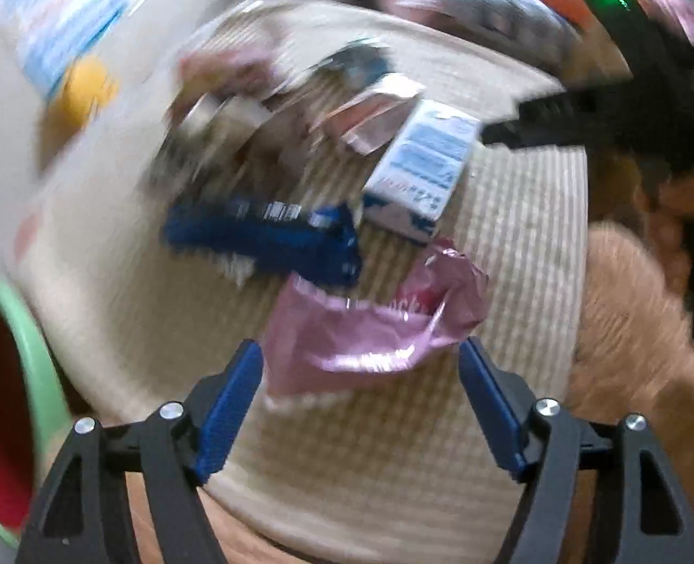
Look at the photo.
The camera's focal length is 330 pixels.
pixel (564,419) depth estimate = 0.06m
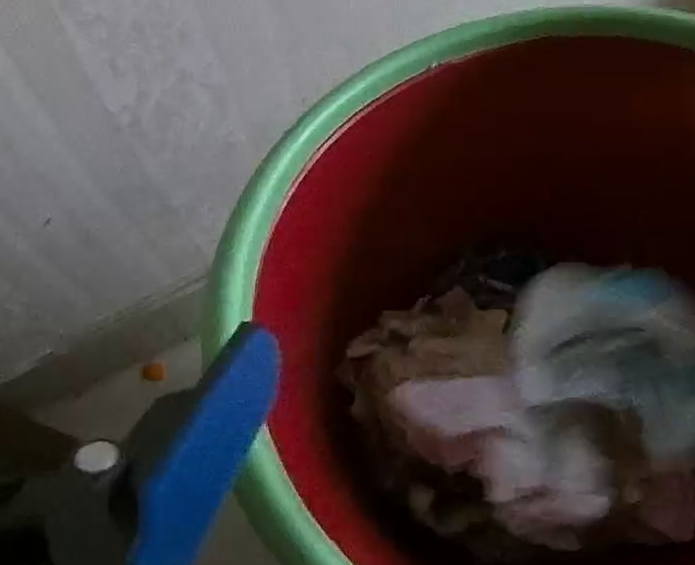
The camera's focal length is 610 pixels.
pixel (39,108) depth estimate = 0.37m
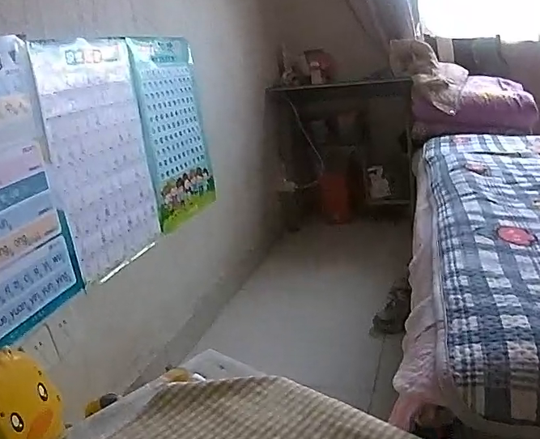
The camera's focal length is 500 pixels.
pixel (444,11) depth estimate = 2.46m
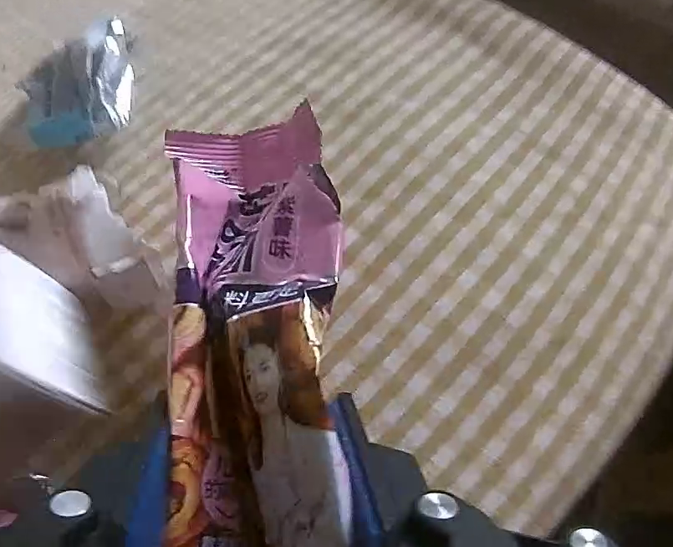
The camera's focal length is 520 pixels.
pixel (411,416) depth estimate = 0.15m
